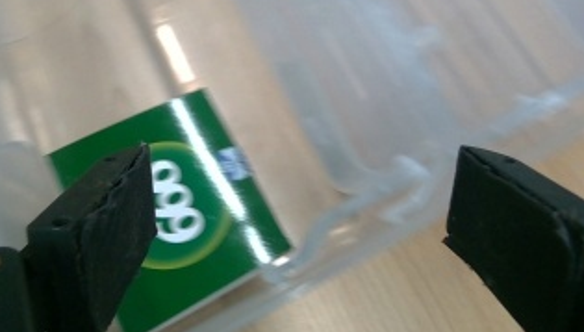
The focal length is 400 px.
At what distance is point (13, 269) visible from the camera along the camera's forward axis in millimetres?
59

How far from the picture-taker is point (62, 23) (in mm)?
267

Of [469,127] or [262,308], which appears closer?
[262,308]

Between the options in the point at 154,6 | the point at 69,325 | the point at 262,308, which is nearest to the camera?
the point at 69,325

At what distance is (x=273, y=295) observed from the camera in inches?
9.69

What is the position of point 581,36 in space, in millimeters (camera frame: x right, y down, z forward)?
(252, -114, 361)

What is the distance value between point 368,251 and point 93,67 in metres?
0.22

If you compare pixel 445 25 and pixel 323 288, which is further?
pixel 445 25

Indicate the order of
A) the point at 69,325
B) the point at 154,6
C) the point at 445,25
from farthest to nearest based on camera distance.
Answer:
1. the point at 445,25
2. the point at 154,6
3. the point at 69,325

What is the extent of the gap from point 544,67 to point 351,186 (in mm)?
204

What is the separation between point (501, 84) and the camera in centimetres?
32.6

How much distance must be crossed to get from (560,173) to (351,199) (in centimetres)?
16.7

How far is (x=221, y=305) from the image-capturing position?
23.8 cm

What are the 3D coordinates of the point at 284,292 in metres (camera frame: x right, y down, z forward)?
(-0.005, 0.076, 0.248)

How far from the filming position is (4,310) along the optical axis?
52 millimetres

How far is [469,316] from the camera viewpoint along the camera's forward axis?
0.878ft

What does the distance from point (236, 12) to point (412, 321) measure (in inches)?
9.66

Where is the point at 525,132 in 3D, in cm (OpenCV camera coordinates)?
(17.8, -2.6, 31.7)

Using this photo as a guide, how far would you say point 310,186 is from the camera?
0.27 metres

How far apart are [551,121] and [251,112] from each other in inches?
9.31

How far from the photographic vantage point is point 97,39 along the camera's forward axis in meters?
0.27

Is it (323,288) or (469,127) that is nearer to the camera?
(323,288)

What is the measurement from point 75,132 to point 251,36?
0.14m
